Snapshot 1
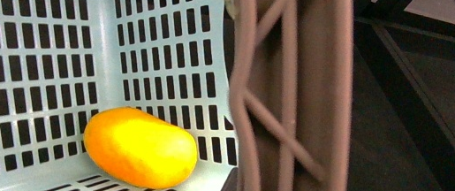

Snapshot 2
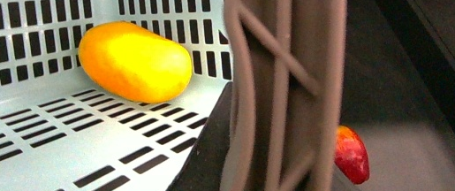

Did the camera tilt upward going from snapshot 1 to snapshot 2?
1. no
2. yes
1.

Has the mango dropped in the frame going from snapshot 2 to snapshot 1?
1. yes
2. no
1.

